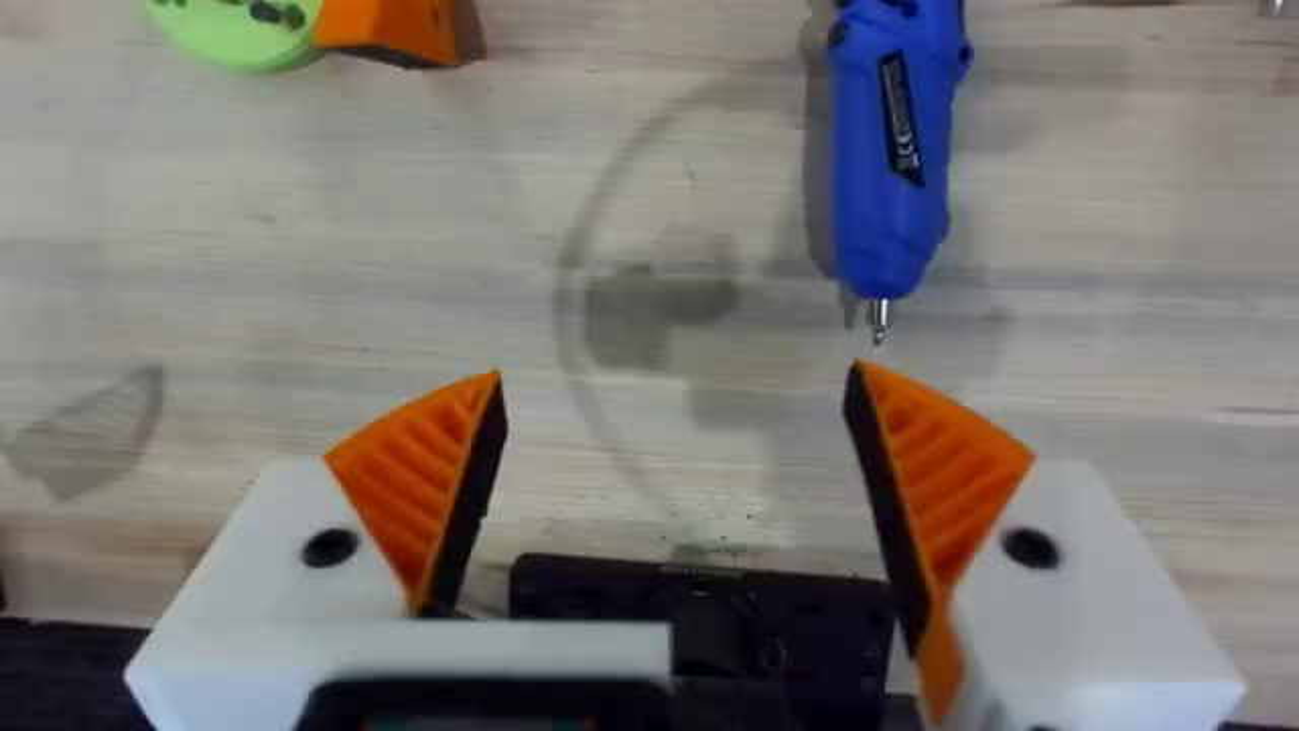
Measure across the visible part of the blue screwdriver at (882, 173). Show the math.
Actual size ≈ 4.4 cm
Edges: (833, 173), (946, 173)
Apparent size = 946 - 833 = 113 px
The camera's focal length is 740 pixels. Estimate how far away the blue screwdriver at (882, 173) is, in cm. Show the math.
Distance from the camera = focal length * actual size / apparent size = 740 * 4.4 / 113 = 28.8 cm
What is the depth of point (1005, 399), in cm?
35.7
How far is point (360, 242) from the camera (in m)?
0.353
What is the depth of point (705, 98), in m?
0.328
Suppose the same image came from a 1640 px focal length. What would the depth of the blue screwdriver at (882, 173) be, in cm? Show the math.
Distance from the camera = focal length * actual size / apparent size = 1640 * 4.4 / 113 = 63.9 cm
